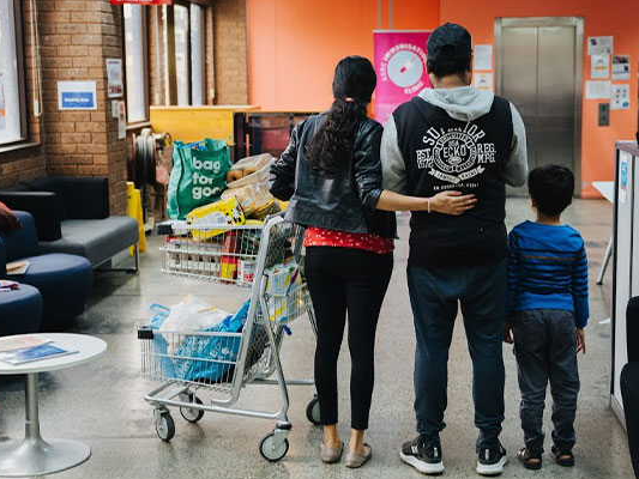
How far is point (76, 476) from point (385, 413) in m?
1.33

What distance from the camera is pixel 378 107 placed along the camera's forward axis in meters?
9.93

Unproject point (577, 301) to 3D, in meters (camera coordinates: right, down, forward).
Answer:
(0.94, 0.23, 3.47)

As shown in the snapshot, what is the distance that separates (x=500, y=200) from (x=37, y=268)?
3.36 meters

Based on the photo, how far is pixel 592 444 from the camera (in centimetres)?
380

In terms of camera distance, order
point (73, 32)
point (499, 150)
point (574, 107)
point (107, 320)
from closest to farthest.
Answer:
1. point (499, 150)
2. point (107, 320)
3. point (73, 32)
4. point (574, 107)

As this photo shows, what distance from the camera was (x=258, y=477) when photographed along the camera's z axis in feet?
11.8

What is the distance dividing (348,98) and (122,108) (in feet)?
18.3

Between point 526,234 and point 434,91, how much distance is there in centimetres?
64

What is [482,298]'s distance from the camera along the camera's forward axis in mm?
3356

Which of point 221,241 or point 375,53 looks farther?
point 375,53

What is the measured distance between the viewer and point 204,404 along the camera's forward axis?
4.15m

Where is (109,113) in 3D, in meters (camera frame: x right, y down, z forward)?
(-1.78, -1.07, 8.26)

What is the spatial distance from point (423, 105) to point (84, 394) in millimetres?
2312

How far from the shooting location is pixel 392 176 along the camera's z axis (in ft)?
11.0

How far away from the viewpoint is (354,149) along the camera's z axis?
11.2ft

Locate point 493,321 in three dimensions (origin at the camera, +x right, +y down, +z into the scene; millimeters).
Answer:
(616, 291, 3388)

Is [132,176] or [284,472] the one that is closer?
[284,472]

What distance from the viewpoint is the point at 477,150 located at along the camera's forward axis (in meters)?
3.23

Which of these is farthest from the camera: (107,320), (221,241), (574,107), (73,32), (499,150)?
(574,107)

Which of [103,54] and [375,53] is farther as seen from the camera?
[375,53]

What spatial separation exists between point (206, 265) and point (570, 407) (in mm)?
1514

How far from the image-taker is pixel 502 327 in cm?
346
